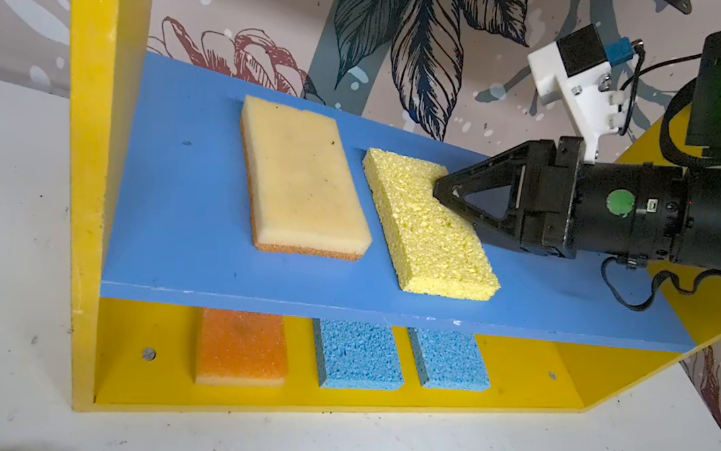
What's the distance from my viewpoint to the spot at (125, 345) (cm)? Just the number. 31.8
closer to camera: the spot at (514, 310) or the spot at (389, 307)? spot at (389, 307)
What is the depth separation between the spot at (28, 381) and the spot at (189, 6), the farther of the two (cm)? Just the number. 19.3
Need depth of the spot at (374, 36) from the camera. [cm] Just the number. 54.2
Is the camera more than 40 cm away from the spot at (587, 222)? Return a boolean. False
